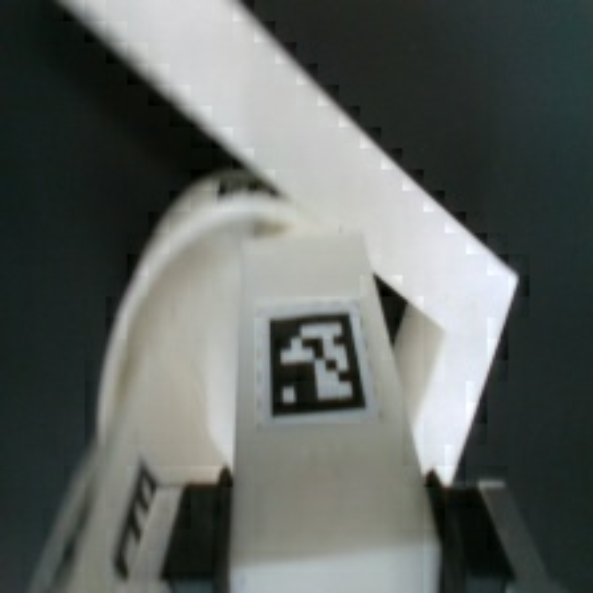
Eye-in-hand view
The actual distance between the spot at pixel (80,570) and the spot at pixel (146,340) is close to 6.0 centimetres.
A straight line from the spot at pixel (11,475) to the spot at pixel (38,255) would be 5.5 centimetres long.
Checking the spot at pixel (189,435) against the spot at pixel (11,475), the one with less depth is the spot at pixel (189,435).
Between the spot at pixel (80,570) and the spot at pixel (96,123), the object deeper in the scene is the spot at pixel (96,123).
